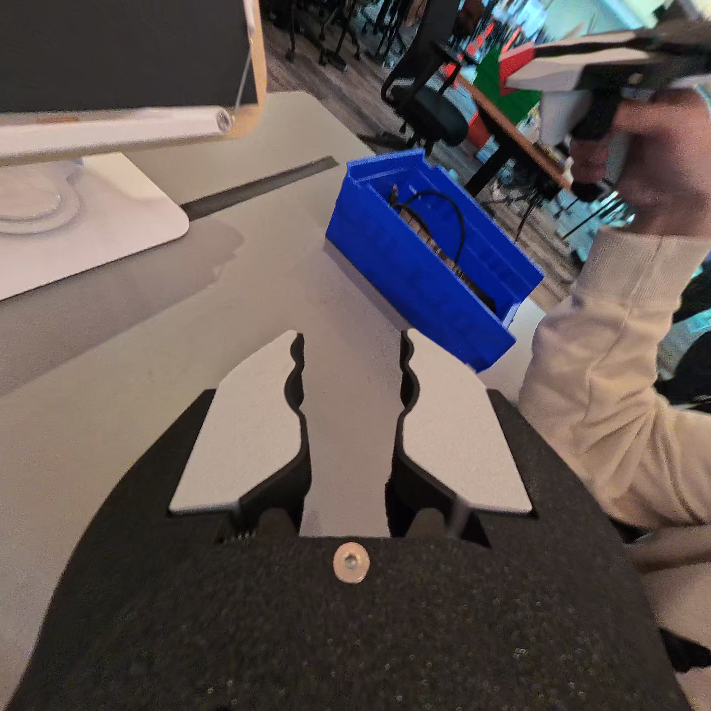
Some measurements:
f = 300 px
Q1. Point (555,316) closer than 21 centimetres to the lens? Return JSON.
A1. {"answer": false}

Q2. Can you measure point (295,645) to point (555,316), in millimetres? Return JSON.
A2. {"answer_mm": 392}

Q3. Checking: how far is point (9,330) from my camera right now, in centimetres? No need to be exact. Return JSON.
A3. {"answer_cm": 21}

